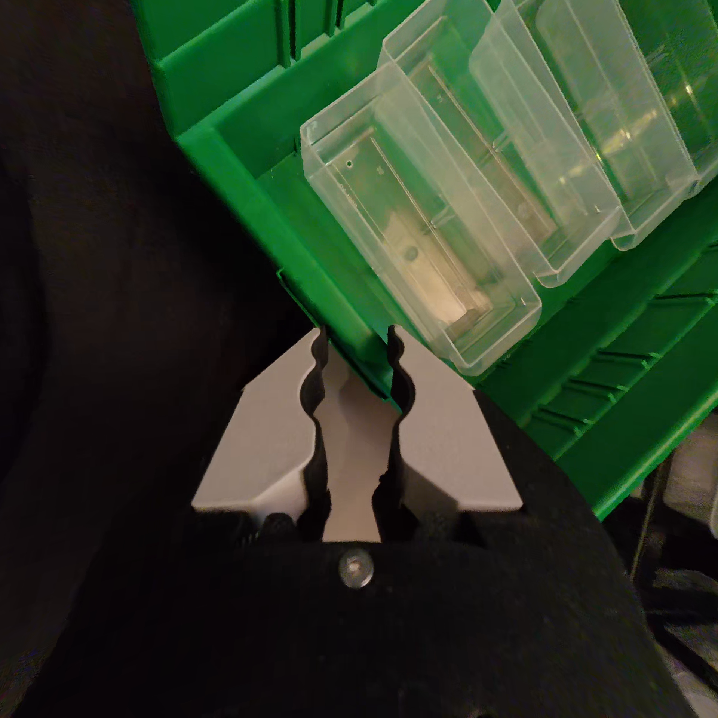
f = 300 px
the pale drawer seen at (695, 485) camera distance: 14.7cm
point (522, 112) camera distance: 16.2cm
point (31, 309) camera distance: 14.5cm
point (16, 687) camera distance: 17.0cm
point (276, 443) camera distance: 7.6cm
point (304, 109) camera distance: 14.4cm
